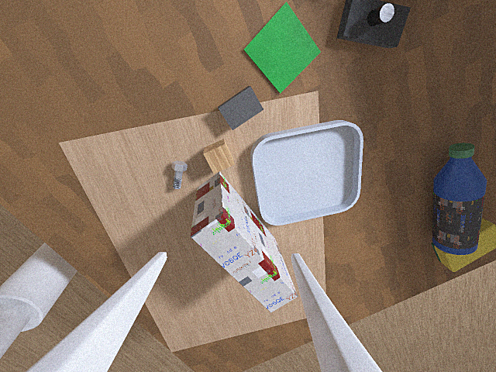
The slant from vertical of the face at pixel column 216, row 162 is 90 degrees.
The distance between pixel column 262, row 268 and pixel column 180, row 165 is 7.1 inches.
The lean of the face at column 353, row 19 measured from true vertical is 90 degrees.
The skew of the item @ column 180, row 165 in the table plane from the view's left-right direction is 76 degrees.
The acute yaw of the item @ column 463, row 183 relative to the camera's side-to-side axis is 71 degrees.
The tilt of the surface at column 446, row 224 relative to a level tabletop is 67 degrees.
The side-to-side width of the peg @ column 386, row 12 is 0.7 inches.
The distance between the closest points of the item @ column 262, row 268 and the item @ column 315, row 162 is 0.4 inches.
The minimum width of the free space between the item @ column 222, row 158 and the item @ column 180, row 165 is 1.3 inches.
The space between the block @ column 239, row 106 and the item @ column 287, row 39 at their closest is 1.0 inches.
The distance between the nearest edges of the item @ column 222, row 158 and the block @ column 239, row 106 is 0.8 inches.
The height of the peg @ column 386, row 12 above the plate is 1.0 inches.
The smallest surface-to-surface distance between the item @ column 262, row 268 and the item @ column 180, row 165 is 0.9 inches.
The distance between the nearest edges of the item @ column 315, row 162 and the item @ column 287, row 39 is 2.1 inches.
